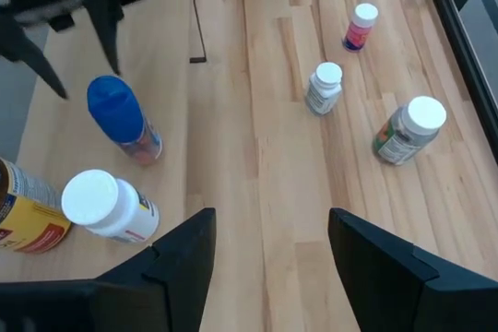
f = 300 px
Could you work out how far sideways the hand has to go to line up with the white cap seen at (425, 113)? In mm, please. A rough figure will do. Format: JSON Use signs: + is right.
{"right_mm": 220}
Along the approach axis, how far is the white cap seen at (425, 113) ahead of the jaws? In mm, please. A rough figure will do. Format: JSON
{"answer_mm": 291}
